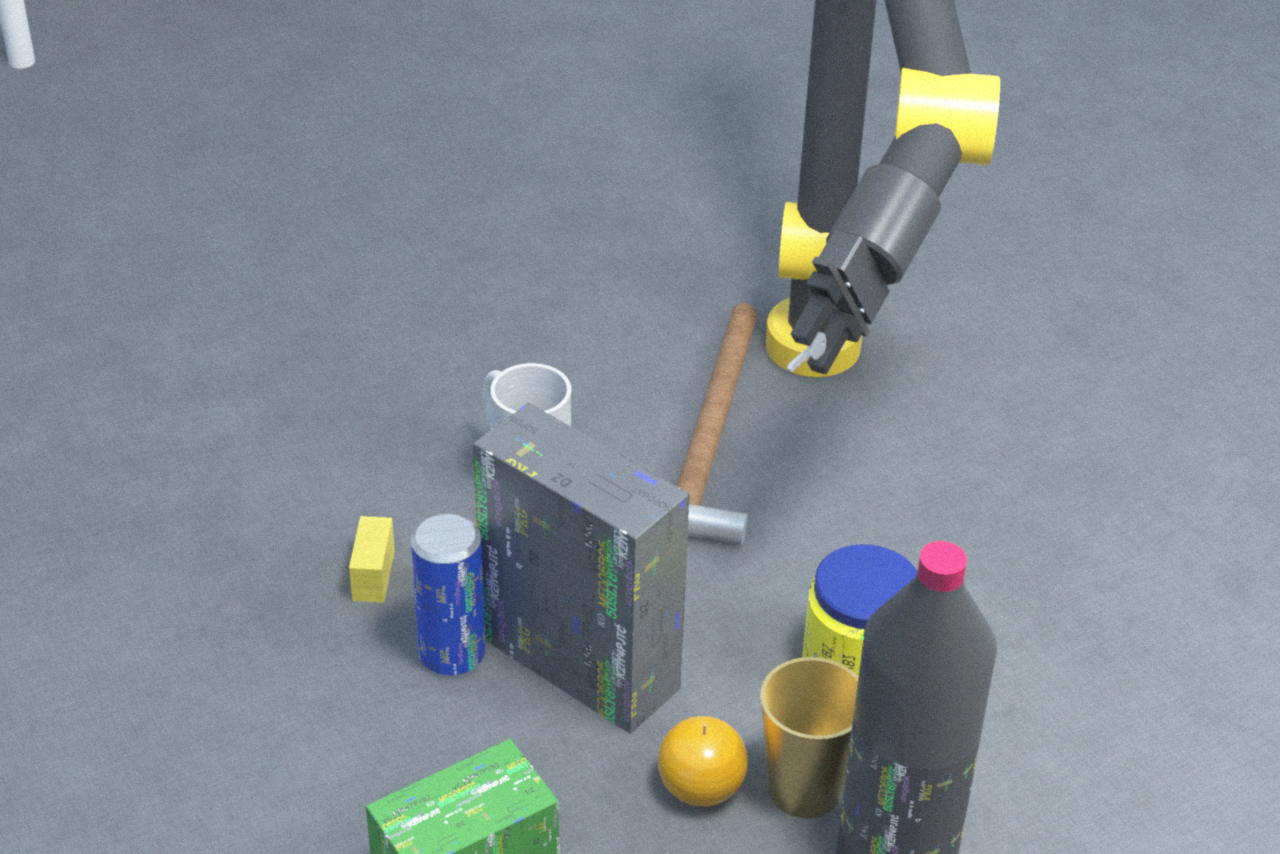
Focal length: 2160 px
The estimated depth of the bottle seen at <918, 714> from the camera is 4.6 feet.
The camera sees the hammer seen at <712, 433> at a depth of 6.2 feet.
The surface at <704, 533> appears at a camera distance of 6.0 feet.
